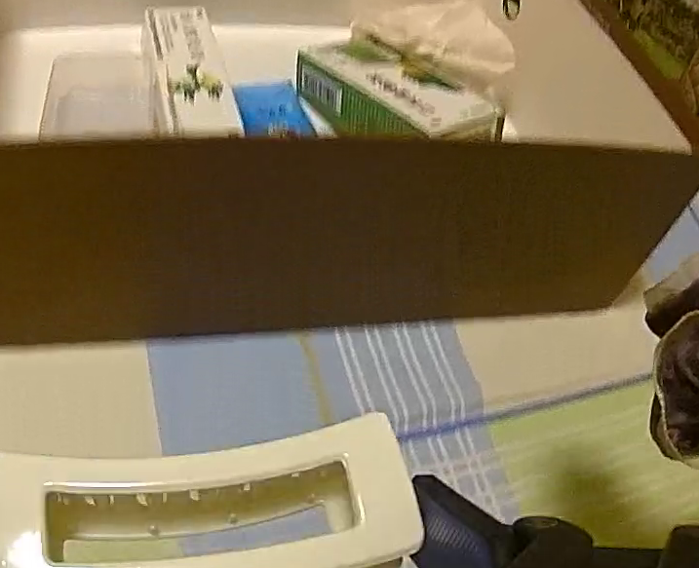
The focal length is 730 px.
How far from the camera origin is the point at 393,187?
259mm

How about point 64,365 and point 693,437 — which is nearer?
point 693,437

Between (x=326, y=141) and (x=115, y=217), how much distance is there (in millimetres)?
76

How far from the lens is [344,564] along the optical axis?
12.4 centimetres

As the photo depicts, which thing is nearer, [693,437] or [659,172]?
[693,437]

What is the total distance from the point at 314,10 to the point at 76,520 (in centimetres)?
40.9

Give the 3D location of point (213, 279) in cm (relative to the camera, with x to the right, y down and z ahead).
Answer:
(-5.3, -0.2, 27.9)

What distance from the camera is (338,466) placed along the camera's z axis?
13.9 cm

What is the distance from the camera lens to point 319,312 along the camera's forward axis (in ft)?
1.043

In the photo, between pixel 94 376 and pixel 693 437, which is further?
pixel 94 376

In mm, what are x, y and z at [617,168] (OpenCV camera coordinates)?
(111, -47, 281)

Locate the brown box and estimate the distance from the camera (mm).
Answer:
(282,246), 272 mm

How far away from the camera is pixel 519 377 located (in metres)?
0.345

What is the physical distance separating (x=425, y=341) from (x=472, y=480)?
0.071m

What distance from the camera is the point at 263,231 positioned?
26.2 cm

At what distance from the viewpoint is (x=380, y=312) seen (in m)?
0.330

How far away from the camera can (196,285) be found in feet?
0.917

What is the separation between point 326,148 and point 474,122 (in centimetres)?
15.5
